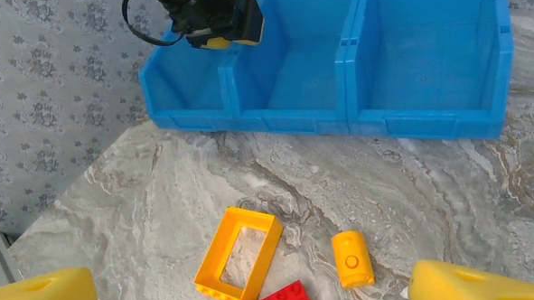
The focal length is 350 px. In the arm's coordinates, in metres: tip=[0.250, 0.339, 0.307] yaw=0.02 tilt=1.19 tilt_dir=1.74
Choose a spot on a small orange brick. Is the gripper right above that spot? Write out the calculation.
Small orange brick: at (352, 258)
Where the gripper would land: below the picture
Gap right in the picture ≈ 0.010 m
Gap up in the picture ≈ 0.108 m
Picture right, in the arm's axes = (cos(yaw), sin(yaw)) = (cos(0.02), sin(0.02)) = (1.000, 0.020)
Picture up, in the arm's axes = (-sin(yaw), cos(yaw)) = (-0.020, 1.000)
Move = gap right × picture right + gap up × picture up = 0.010 × (1.000, 0.020) + 0.108 × (-0.020, 1.000) = (0.008, 0.108) m
Goal = tip + move = (0.250, 0.339) + (0.008, 0.108) = (0.258, 0.447) m
Length of the move = √(0.008² + 0.108²) = 0.108 m
Lined up (within 0.02 m)? 0.108 ≥ 0.02, so no
